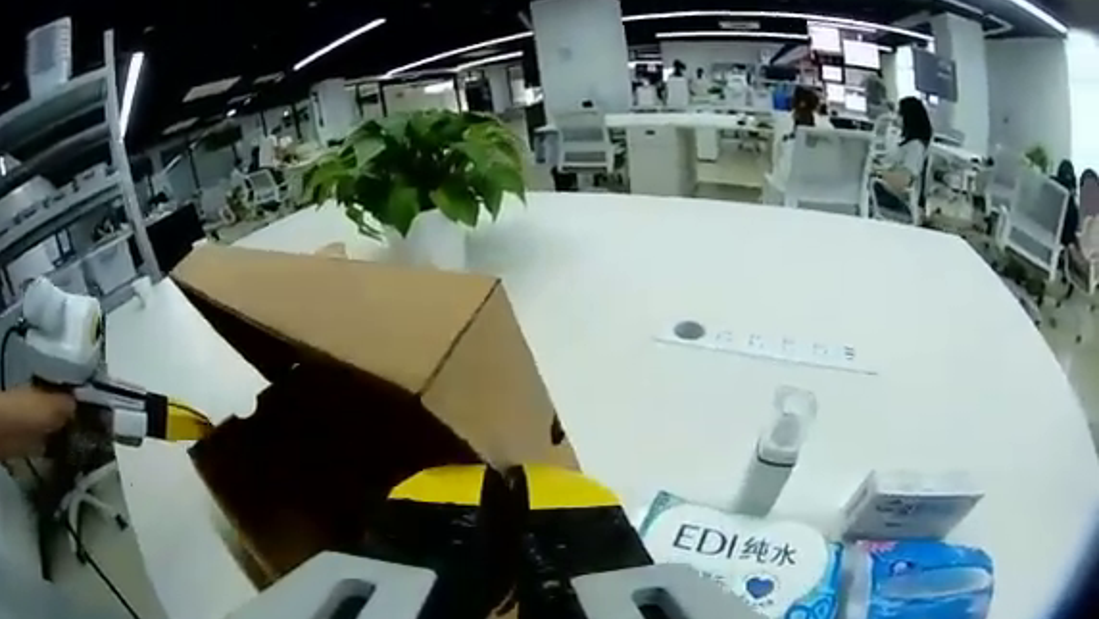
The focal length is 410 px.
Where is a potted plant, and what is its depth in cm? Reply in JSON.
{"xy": [414, 177], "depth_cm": 60.2}
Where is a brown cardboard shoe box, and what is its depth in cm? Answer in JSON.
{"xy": [400, 370], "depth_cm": 8.8}
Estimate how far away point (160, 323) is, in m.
0.737
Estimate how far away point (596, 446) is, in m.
0.330
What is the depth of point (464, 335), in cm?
9.4
